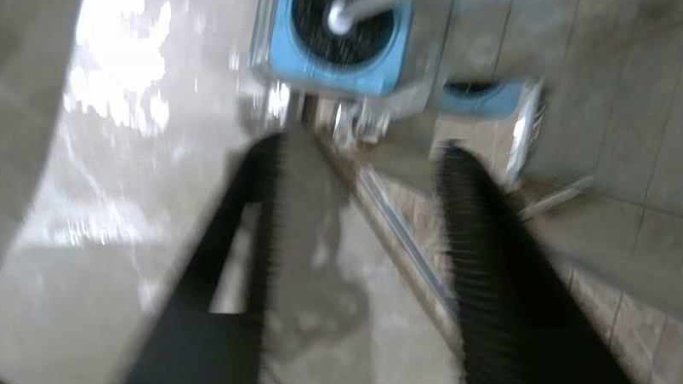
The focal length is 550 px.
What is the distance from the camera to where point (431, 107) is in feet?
1.30

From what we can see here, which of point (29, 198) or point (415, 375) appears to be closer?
point (29, 198)

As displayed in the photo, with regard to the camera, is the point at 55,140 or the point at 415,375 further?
the point at 415,375

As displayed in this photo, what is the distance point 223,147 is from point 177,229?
9.6 centimetres

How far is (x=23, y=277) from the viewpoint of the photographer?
526 millimetres

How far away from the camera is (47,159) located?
511 millimetres

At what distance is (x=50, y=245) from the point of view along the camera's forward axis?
52.7 centimetres

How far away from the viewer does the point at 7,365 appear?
0.54 m

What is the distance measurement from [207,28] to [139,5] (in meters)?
0.07

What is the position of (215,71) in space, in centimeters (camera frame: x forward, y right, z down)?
(53.8, -12.5, -12.0)

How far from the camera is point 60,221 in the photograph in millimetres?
526

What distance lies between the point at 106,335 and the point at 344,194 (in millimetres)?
289

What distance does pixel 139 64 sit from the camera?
51.8 cm

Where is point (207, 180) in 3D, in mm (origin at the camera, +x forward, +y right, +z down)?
(558, -138, -12)

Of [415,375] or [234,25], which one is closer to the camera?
[234,25]

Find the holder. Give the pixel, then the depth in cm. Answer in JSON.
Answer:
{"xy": [282, 59], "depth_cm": 39.0}

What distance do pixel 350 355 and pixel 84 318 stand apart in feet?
0.96

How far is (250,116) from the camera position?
1.830ft
